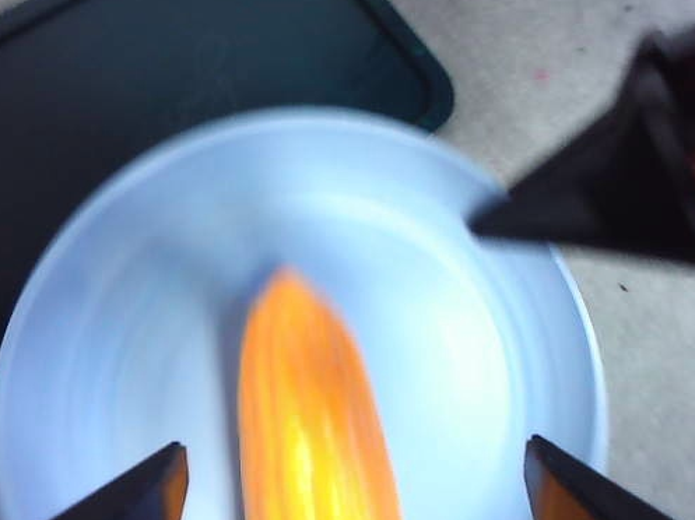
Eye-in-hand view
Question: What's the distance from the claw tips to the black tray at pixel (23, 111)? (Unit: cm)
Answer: The fingertips are 25.0 cm from the black tray at pixel (23, 111).

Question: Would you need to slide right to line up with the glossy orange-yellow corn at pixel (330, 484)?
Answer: no

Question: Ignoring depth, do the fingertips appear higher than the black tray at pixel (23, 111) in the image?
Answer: No.

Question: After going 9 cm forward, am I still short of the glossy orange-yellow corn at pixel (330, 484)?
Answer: no

